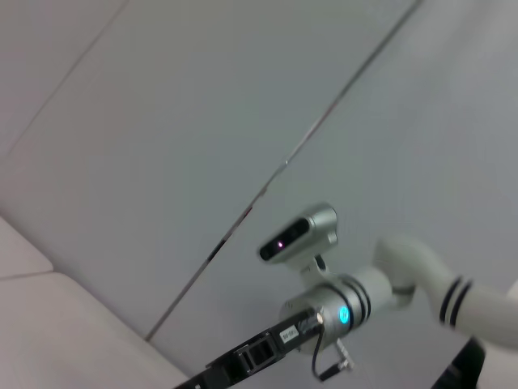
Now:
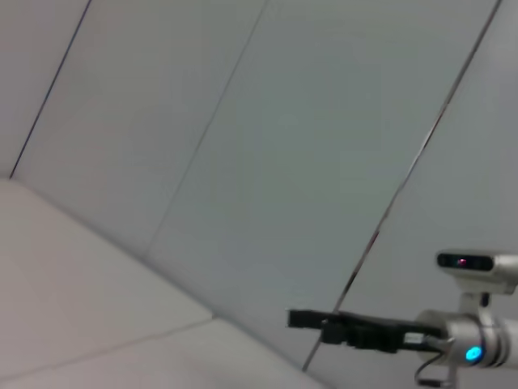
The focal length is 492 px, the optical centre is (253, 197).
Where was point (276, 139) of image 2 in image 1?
[162, 83]
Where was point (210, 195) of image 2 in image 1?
[74, 131]
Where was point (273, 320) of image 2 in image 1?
[123, 282]
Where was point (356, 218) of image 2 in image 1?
[234, 186]
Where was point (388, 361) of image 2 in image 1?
[238, 339]
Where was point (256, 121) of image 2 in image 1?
[143, 58]
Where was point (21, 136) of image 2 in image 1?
out of view
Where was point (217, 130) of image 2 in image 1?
[95, 57]
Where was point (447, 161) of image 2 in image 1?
[335, 144]
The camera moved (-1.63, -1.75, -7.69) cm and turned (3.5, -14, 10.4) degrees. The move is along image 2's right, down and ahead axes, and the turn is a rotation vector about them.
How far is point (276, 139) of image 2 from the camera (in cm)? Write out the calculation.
Match in image 1: (162, 83)
Lens distortion: small
With the camera's turn undone = (162, 83) rotated by (-3.5, 14, -10.4) degrees = (267, 123)
Parallax in y = 123 − 139 = -16 px
Pixels from centre = 123 − 197 = -74 px
Depth = (focal length × move down − pixels from centre × move ahead) / parallax = (492 × (-1.75) − (-74) × (-7.69)) / (-16) = (-861 − 569.06) / (-16) = -1430.06 / (-16) = 89.4 cm
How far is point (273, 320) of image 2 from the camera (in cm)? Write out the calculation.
Match in image 1: (123, 282)
Lens distortion: small
With the camera's turn undone = (123, 282) rotated by (-3.5, 14, -10.4) degrees = (264, 321)
Parallax in x = 264 − 273 = -9 px, too small to triangulate
Depth ≈ 86.4 cm
